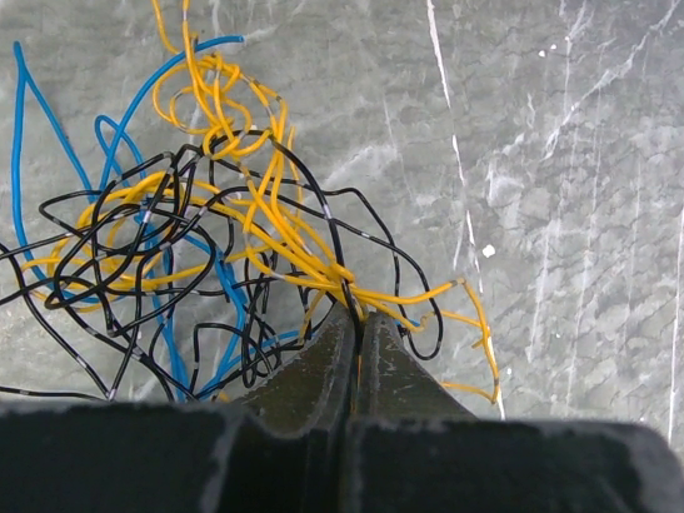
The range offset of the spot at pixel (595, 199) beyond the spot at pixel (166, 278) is 3 in.
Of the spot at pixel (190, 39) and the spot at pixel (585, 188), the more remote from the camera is the spot at pixel (585, 188).
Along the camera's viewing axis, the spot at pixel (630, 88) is 12 in out.
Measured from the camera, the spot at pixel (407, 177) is 10 in away.
